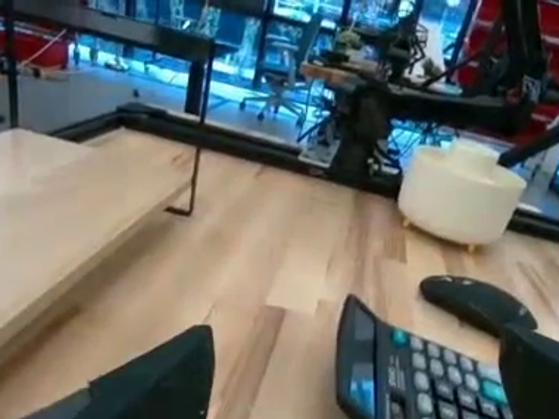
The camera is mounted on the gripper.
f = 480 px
Would the lens need a shorter focus distance for the black mouse than for the calculator?
Answer:
No
If the camera wanted to lean toward the calculator, which way would it lean, left or right?
Answer:
Right
Discarding the one that sits higher in the picture, which of the black mouse or the calculator is kept?
Answer:
The calculator
Moving your eyes upward from the bottom of the picture, which do you hit first: the black mouse or the calculator?
Answer:
The calculator
If this photo were printed as a transparency, would the calculator appear on the left or right when viewed face-down?
Answer:
Left
Which statement about distance from the camera is false: the black mouse is nearer or the calculator is nearer?
Answer:
The black mouse is nearer
